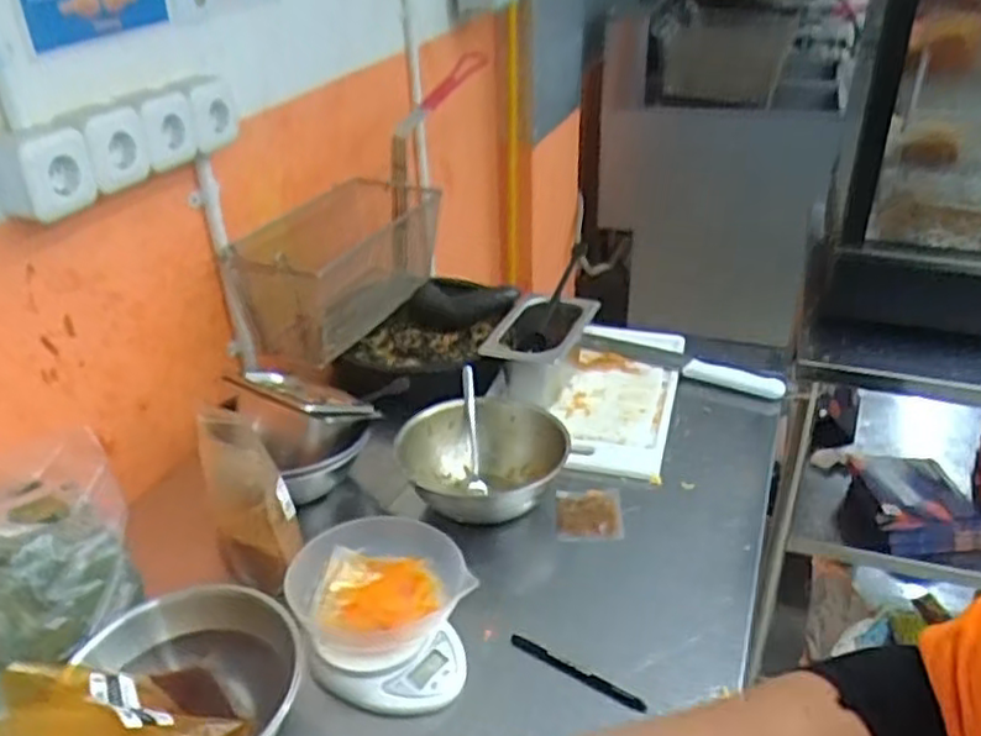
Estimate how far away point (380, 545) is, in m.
0.749
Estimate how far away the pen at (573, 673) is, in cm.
74.7
